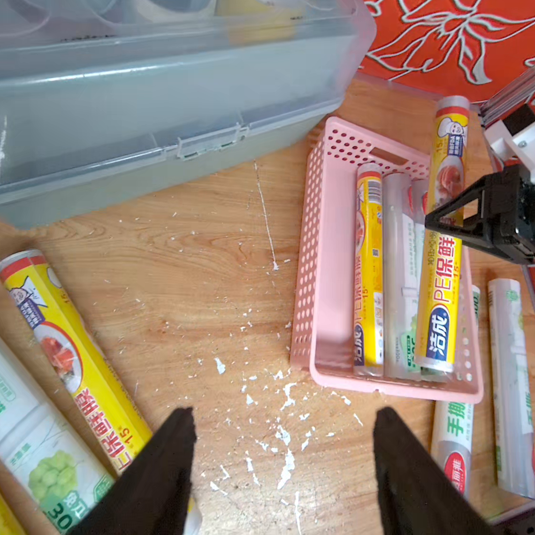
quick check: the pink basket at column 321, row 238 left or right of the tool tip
right

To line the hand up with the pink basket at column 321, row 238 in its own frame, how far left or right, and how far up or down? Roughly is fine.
right: 5 cm, down: 9 cm

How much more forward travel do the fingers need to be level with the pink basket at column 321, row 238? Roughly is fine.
30 cm

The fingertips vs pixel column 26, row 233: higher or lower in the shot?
lower

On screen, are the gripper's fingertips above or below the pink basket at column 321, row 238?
below

